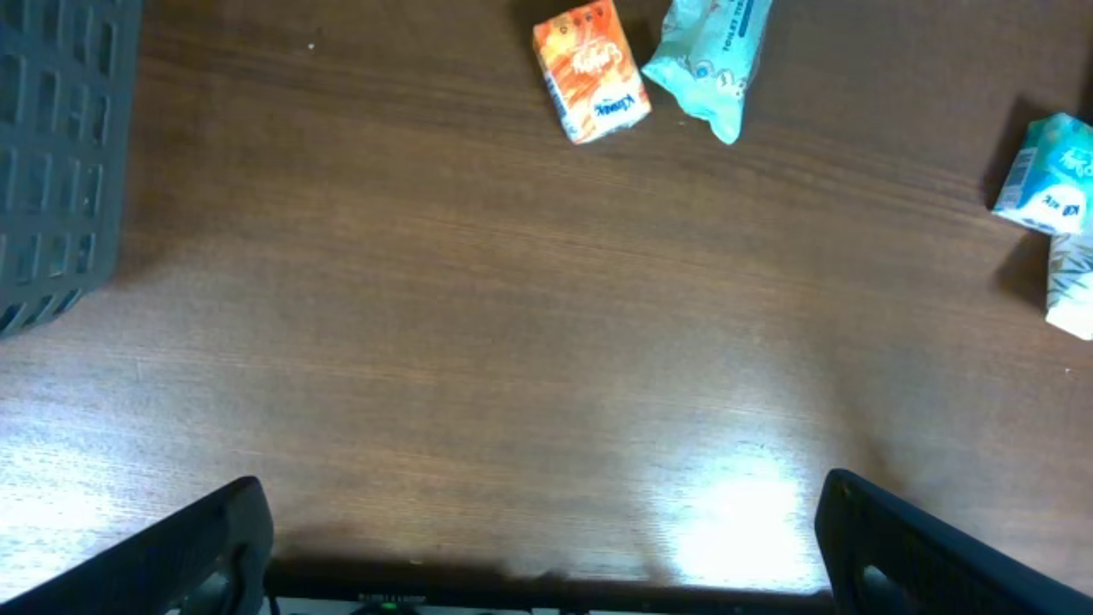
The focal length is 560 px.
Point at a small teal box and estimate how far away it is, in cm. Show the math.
Pixel: (1049, 181)
Opposite edges: (1043, 120), (1043, 231)
Apparent span = 231 - 120 = 111 px
Actual span: about 8.2 cm
Depth = focal length * actual span / apparent span = 560 * 8.2 / 111 = 41.4 cm
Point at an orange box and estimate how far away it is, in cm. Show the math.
Pixel: (578, 41)
Opposite edges: (548, 87), (631, 56)
Apparent span = sqrt((631 - 548)^2 + (87 - 56)^2) = 89 px
Actual span: about 5.5 cm
Depth = focal length * actual span / apparent span = 560 * 5.5 / 89 = 34.6 cm
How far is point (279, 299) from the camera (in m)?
0.36
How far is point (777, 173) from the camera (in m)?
0.40
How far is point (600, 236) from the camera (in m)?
0.39
